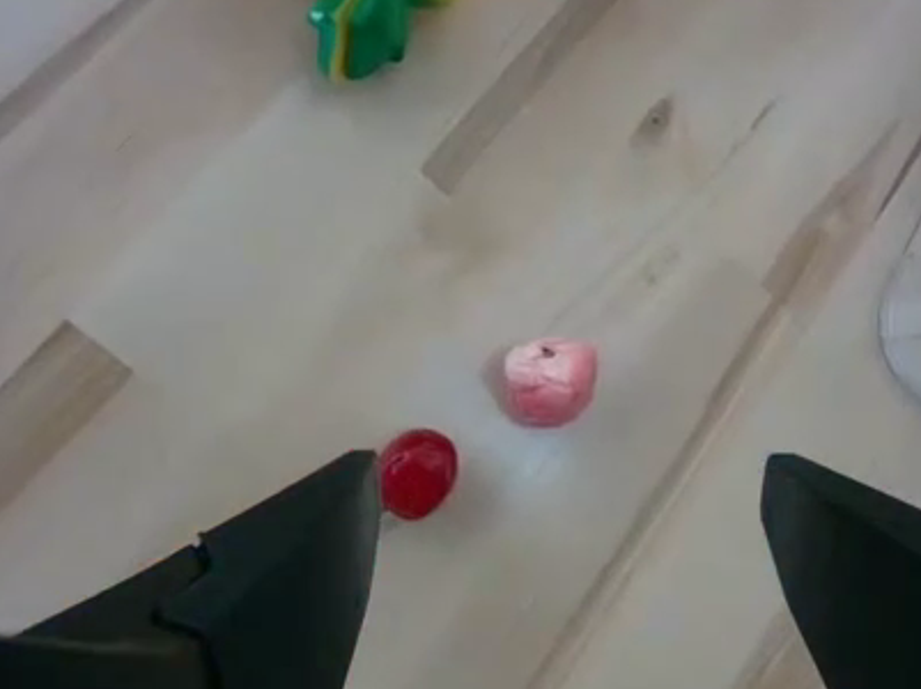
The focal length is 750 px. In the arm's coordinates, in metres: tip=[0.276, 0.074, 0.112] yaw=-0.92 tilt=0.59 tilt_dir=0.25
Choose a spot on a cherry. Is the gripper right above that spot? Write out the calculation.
Cherry: at (421, 474)
Going straight down, the gripper lands at: (453, 489)
Gap right in the picture ≈ -0.009 m
Gap up in the picture ≈ 0.004 m
Picture right, in the arm's axes = (cos(yaw), sin(yaw)) = (cos(-0.92), sin(-0.92)) = (0.606, -0.796)
Picture up, in the arm's axes = (-sin(yaw), cos(yaw)) = (0.796, 0.606)
Move = gap right · picture right + gap up · picture up = -0.009 · (0.606, -0.796) + 0.004 · (0.796, 0.606) = (-0.002, 0.010) m
Target = tip + move = (0.276, 0.074) + (-0.002, 0.010) = (0.274, 0.084) m
Distance to move = √((-0.002)² + 0.010²) = 0.010 m
Lined up (within 0.02 m)? 0.010 < 0.02, so yes
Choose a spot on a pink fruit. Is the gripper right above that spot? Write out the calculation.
Pink fruit: at (547, 382)
Going straight down, the gripper lands at: (453, 489)
Gap right in the picture ≈ 0.024 m
Gap up in the picture ≈ 0.030 m
Picture right, in the arm's axes = (cos(yaw), sin(yaw)) = (cos(-0.92), sin(-0.92)) = (0.606, -0.796)
Picture up, in the arm's axes = (-sin(yaw), cos(yaw)) = (0.796, 0.606)
Move = gap right · picture right + gap up · picture up = 0.024 · (0.606, -0.796) + 0.030 · (0.796, 0.606) = (0.038, -0.001) m
Target = tip + move = (0.276, 0.074) + (0.038, -0.001) = (0.314, 0.073) m
Distance to move = √(0.038² + (-0.001)²) = 0.038 m
Lined up (within 0.02 m)? 0.038 ≥ 0.02, so no
